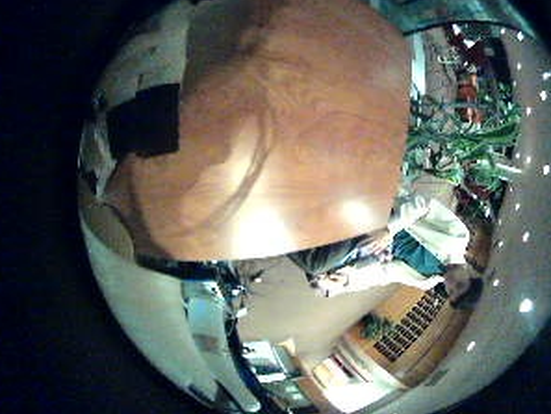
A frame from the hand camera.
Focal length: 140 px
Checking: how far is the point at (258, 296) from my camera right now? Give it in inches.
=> 56.7 inches
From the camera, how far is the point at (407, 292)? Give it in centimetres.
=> 273.0 centimetres
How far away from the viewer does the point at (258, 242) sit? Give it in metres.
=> 0.252 metres
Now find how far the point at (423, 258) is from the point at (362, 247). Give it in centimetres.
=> 36.8 centimetres
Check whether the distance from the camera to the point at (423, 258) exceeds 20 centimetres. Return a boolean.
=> True
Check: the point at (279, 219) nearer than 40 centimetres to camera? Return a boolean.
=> True
